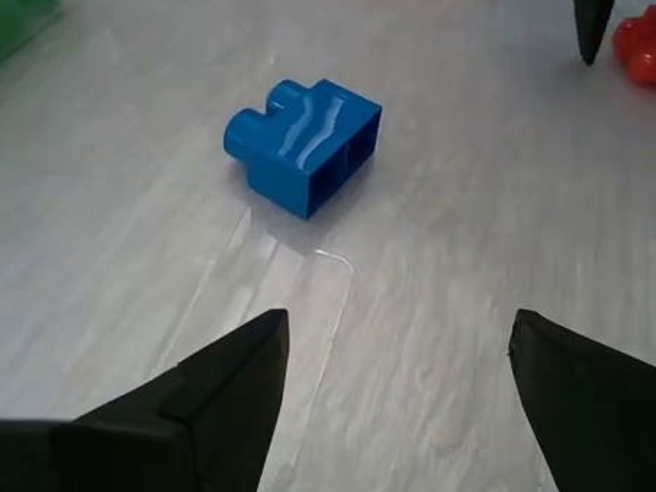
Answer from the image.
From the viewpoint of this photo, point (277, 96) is 23.8 cm away.
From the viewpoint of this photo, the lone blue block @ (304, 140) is 21.4 cm away.
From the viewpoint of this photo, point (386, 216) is 23.1 cm away.
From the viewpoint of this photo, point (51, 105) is 26.1 cm away.
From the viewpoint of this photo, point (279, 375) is 9.8 cm away.
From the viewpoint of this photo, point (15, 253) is 20.4 cm away.
